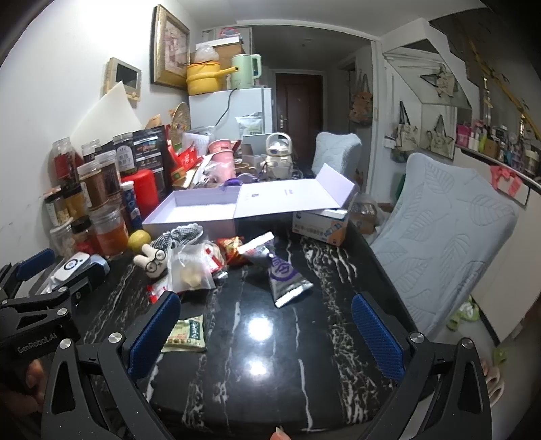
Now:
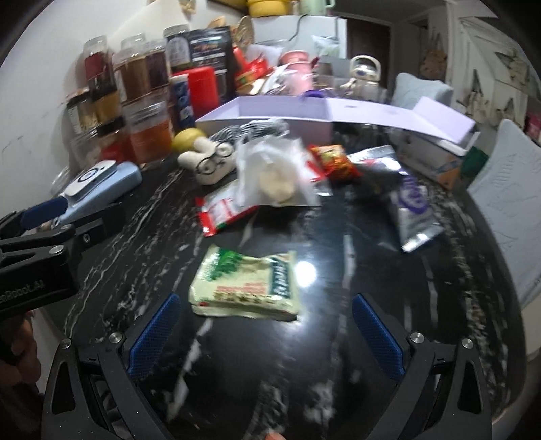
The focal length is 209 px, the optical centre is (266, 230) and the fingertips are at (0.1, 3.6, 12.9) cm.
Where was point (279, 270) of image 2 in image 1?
[194, 325]
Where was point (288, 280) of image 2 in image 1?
[199, 331]
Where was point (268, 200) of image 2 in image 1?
[187, 286]
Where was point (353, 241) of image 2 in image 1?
[240, 305]
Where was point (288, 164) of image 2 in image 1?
[197, 263]
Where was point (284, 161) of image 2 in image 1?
[195, 262]
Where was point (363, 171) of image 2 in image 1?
[249, 257]
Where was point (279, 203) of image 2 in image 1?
[193, 288]
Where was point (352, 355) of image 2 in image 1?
[236, 368]
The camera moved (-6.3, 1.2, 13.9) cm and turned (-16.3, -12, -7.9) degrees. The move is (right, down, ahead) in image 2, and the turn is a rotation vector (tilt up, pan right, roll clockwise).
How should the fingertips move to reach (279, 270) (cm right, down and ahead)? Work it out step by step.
In image 1: (194, 325)
Lens distortion: too large to triangulate
Depth by eye: about 15.4 cm
Right of the camera = (x - centre x) * depth / focal length = (279 - 266) * 15.4 / 209 = 1.0 cm
Down from the camera = (y - centre y) * depth / focal length = (270 - 230) * 15.4 / 209 = 2.9 cm
Offset = (right, down, depth) - fingertips = (1.0, 2.9, 15.4) - (0.1, 3.6, 12.9) = (0.9, -0.7, 2.5) cm
If I closed now, would that point be between the fingertips? no
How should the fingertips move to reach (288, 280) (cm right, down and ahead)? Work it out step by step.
In image 1: (199, 331)
Lens distortion: too large to triangulate
Depth by eye: about 14.7 cm
Right of the camera = (x - centre x) * depth / focal length = (288 - 266) * 14.7 / 209 = 1.5 cm
Down from the camera = (y - centre y) * depth / focal length = (280 - 230) * 14.7 / 209 = 3.5 cm
Offset = (right, down, depth) - fingertips = (1.5, 3.5, 14.7) - (0.1, 3.6, 12.9) = (1.4, -0.1, 1.8) cm
If I closed now, would that point be between the fingertips? no
